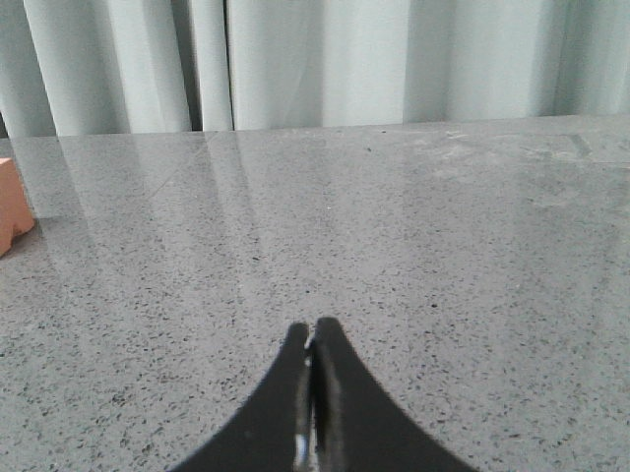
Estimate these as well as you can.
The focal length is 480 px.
- the spot at [171, 135] depth estimate: 66.6cm
- extra camera distance the spot at [162, 261] compared to the spot at [597, 393]: 13.3cm
- depth margin the spot at [334, 271] over the spot at [526, 320]: 5.6cm
- lens-to-spot at [92, 308] distance: 29.6cm
- the spot at [379, 387] camera distance: 8.3cm
